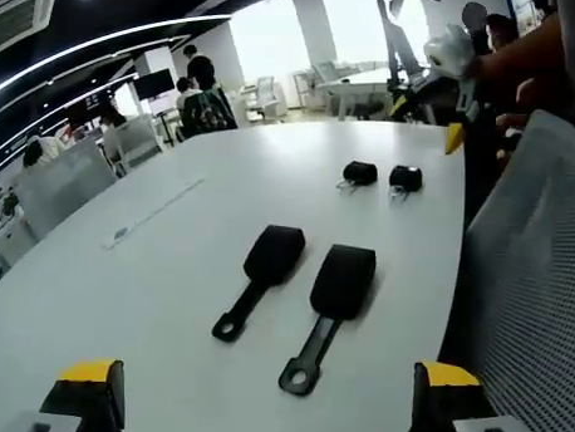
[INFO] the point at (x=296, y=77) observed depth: 410.9 cm
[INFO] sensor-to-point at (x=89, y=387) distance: 5.8 cm
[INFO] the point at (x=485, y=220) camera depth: 25.5 cm
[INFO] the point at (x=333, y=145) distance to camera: 61.5 cm
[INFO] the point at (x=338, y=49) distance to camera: 361.2 cm
